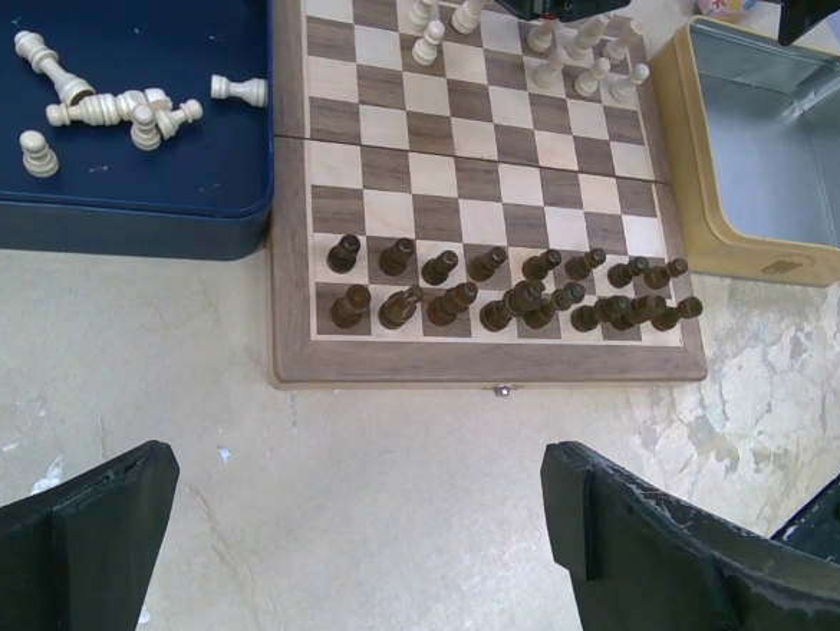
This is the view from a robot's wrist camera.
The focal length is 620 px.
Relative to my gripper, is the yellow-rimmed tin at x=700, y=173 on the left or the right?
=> right
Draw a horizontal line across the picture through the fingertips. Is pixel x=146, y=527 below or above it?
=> below
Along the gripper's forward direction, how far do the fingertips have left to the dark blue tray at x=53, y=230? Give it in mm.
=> 166
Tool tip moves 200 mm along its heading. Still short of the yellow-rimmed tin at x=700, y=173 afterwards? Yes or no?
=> yes
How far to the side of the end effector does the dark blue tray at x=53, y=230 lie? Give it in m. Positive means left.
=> 0.162
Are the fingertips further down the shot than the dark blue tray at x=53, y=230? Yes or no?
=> yes
